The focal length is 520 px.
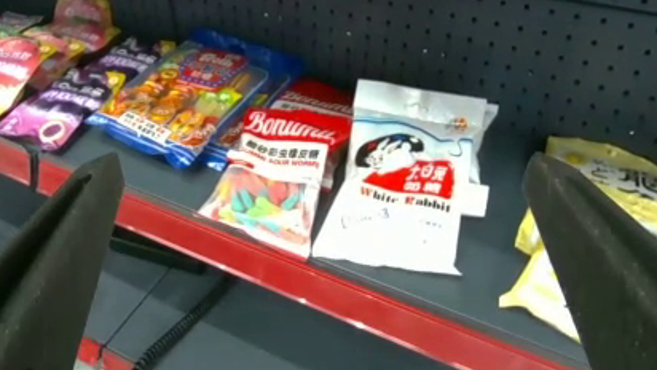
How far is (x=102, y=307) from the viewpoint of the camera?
3.013ft

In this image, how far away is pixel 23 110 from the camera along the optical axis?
25.59 inches

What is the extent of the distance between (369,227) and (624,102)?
0.329 m

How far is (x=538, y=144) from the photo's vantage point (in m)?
0.669

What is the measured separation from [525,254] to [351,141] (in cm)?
20.9

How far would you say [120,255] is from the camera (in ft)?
3.238

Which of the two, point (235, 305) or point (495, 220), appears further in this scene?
point (235, 305)

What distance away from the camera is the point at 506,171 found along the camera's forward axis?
0.624 m

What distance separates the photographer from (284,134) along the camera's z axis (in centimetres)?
58.2

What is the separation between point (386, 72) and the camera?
0.701 m

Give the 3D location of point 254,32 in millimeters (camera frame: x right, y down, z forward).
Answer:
(-105, -216, 739)

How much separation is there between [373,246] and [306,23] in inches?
13.31

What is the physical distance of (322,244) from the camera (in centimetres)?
51.9

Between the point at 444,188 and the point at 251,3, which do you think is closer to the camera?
the point at 444,188

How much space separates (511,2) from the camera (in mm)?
584

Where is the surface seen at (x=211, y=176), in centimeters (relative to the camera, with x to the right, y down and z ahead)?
(-13.4, -1.0, 59.2)

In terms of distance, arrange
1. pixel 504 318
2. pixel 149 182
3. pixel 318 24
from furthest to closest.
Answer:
pixel 318 24, pixel 149 182, pixel 504 318

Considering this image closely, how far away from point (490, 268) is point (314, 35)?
0.379 metres

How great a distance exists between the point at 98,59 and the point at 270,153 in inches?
14.94

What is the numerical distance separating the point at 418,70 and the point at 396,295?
0.314 metres

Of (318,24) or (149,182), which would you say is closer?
(149,182)

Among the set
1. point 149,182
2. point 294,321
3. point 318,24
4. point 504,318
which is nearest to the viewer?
point 504,318

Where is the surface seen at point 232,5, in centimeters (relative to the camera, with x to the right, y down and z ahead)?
(-13.4, -25.0, 72.3)
